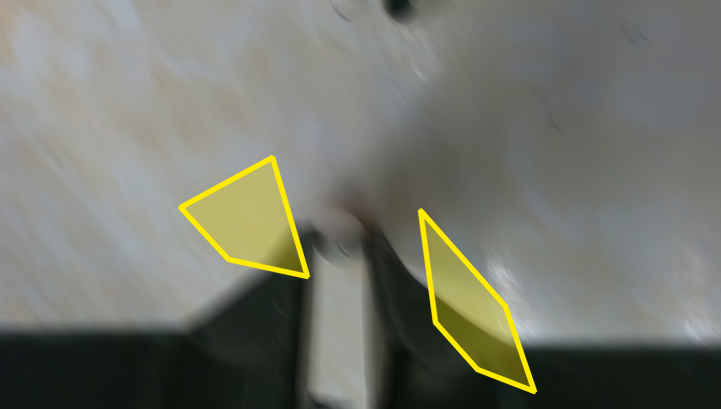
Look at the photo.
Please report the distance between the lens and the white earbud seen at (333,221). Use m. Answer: 0.15 m
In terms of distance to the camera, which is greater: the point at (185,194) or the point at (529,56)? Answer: the point at (185,194)
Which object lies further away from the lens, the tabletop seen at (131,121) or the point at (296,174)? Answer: the tabletop seen at (131,121)
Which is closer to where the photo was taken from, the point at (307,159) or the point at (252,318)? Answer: the point at (252,318)
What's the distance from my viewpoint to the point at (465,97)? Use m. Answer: 0.11 m
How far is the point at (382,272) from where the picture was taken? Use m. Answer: 0.11 m
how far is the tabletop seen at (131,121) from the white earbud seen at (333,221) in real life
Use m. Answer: 0.09 m
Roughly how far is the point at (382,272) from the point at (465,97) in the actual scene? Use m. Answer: 0.04 m
